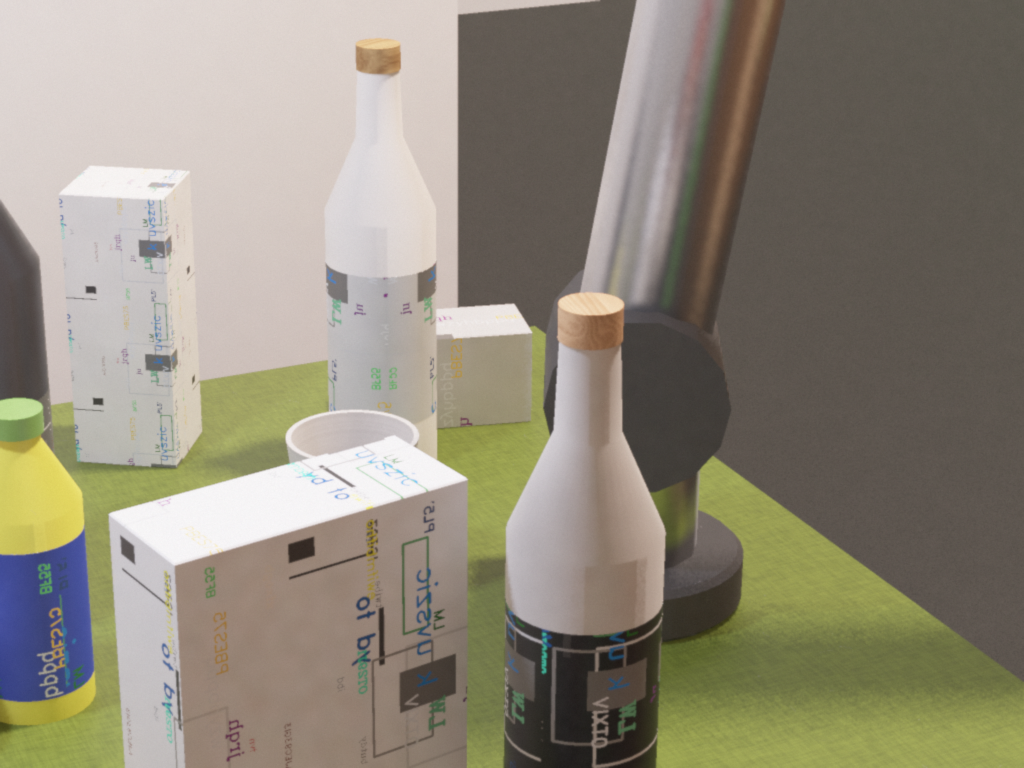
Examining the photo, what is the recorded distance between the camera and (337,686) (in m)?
1.053

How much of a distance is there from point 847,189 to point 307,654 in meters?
3.929

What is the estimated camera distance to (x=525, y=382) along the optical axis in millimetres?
1651

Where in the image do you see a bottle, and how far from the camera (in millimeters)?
[584, 572], 1036 millimeters

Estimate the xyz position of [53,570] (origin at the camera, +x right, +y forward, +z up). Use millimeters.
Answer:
(-251, 1229, -102)

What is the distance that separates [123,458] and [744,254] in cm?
295.8

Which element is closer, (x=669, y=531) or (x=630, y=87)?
(x=630, y=87)

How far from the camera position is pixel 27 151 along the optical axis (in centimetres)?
179.7

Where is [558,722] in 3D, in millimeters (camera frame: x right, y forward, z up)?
(22, 1069, -161)

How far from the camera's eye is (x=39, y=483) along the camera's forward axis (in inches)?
47.94

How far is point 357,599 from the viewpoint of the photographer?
3.425ft

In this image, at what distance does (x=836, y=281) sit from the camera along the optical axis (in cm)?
428.9

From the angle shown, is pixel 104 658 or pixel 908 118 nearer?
pixel 104 658

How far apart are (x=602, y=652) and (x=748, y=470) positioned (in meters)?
2.443

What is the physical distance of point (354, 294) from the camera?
59.74 inches

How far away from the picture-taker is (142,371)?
1.555m

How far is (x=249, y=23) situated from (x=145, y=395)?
416mm

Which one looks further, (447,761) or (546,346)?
(546,346)
